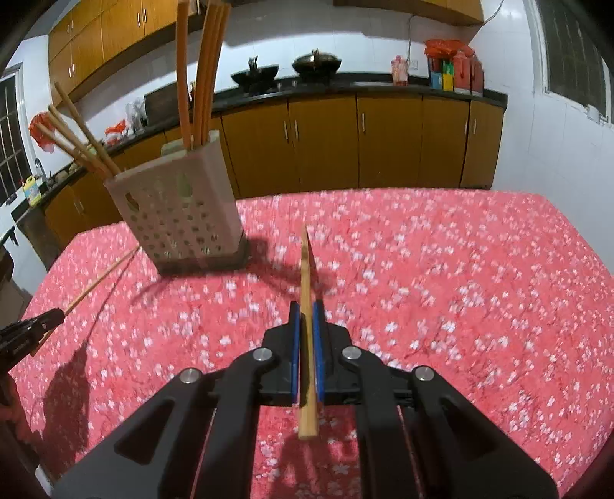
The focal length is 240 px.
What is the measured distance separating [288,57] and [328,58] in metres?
0.429

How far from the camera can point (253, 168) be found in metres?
1.329

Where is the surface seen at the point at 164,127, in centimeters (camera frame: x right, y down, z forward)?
(-85.5, -74.1, 108.7)

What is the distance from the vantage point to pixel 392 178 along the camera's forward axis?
1.416m

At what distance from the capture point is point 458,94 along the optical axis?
3.340 feet

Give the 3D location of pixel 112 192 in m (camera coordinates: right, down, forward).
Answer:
(-0.205, -0.062, 0.182)

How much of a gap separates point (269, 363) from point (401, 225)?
0.274m

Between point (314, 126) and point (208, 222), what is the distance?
117.8 centimetres

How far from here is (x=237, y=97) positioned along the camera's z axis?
47.92 inches

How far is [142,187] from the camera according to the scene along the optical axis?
0.183 meters

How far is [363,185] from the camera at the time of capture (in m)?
1.446

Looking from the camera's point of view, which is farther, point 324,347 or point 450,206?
point 450,206

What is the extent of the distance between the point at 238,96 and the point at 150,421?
1.731 meters

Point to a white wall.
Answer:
(556, 153)

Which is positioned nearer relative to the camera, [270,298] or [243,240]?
[270,298]

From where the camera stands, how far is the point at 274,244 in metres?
0.291

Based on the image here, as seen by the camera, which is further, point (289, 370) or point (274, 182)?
point (274, 182)

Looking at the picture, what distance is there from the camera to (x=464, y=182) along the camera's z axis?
1425 mm
